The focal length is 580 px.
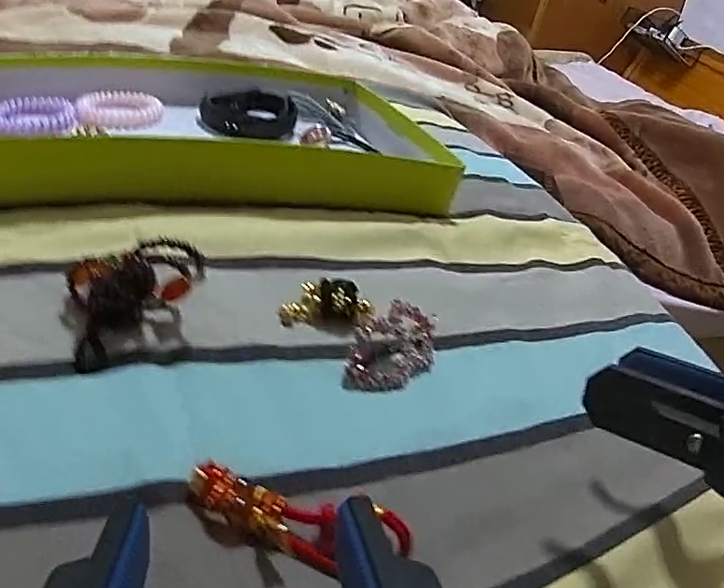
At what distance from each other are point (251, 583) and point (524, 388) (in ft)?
0.470

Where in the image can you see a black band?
(248, 112)

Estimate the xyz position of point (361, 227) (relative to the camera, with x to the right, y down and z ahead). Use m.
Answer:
(0.000, -0.033, 0.284)

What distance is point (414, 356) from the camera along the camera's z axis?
21.6cm

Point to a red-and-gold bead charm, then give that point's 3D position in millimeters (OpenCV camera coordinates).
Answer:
[238, 495], at (-30, 51, 135)

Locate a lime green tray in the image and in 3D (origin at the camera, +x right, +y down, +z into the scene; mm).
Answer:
(192, 182), at (-76, -52, 252)

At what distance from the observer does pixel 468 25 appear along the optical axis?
4.532 feet

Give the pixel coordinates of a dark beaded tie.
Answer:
[136,285]

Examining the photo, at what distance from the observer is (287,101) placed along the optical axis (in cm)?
37.0

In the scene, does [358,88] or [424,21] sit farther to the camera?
[424,21]

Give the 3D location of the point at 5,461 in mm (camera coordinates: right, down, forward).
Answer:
(-92, 43, 124)

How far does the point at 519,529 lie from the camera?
16.3cm

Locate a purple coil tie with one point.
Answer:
[28,114]

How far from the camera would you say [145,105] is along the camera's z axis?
0.337 meters

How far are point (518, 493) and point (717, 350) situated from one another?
0.765m

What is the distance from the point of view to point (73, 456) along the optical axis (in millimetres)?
134

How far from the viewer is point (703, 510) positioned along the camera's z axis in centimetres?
19.9

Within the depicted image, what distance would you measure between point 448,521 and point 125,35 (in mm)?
816

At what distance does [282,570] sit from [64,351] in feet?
0.319

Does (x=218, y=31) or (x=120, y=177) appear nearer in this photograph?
(x=120, y=177)

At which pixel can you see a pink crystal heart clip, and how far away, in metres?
(391, 346), 0.216 metres

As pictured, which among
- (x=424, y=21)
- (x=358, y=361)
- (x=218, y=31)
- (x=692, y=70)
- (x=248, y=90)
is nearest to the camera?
(x=358, y=361)

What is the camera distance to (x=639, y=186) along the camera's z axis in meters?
0.859
